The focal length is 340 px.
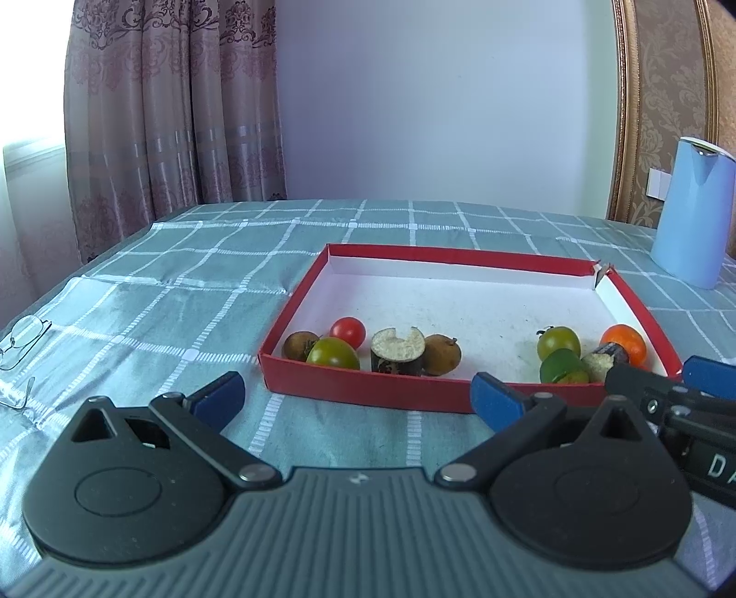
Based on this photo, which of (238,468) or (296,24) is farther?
(296,24)

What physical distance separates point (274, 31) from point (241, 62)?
0.226 meters

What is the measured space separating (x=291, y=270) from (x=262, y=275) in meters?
0.033

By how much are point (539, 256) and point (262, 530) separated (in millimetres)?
368

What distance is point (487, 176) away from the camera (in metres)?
1.041

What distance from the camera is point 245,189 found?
120.5cm

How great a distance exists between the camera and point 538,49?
0.772 metres

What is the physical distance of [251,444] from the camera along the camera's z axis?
0.182m

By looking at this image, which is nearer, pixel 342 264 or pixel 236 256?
pixel 342 264

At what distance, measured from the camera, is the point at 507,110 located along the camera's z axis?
36.01 inches

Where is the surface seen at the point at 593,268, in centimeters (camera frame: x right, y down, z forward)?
(26.6, -2.6, 32.2)

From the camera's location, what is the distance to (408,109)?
1038 mm

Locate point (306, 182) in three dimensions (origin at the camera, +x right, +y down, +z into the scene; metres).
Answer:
(-0.208, -0.436, 1.311)

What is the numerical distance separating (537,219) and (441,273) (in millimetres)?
352

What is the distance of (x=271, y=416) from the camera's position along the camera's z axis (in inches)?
8.01

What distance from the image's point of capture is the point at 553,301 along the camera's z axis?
0.312 m

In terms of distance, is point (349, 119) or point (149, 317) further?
point (349, 119)
